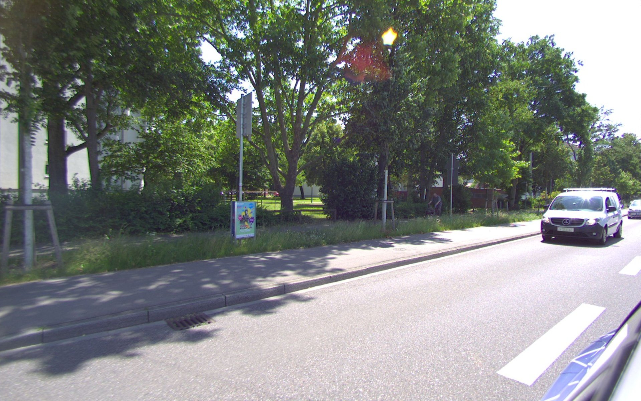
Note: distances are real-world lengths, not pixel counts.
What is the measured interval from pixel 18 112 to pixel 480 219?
19.0 metres

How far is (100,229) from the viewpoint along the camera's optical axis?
31.1ft

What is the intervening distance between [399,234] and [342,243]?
116 inches

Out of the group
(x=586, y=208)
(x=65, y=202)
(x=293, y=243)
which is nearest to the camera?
(x=293, y=243)

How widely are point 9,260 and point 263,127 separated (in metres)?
11.9

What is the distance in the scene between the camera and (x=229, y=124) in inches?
727

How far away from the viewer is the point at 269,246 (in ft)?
26.9

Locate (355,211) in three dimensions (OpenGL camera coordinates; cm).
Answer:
(201, -70, -1701)

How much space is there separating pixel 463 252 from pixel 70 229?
10.8m

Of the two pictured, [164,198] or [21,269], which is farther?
[164,198]

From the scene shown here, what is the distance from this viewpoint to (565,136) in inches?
1310

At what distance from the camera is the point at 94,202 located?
1009 cm

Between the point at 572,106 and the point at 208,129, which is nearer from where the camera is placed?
the point at 208,129

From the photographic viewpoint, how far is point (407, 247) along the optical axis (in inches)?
355

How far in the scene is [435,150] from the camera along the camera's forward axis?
72.2 ft

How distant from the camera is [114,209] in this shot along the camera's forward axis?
983 cm

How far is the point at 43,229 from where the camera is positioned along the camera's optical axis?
28.8 feet

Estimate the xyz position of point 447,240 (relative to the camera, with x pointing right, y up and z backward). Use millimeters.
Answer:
(4153, -1323, -10492)

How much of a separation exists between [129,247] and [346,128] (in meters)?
12.7

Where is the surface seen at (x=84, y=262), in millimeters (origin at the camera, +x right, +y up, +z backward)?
(-4178, -1149, -5990)

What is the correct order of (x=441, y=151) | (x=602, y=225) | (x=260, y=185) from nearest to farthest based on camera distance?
(x=602, y=225) < (x=441, y=151) < (x=260, y=185)

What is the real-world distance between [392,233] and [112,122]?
26.5 metres
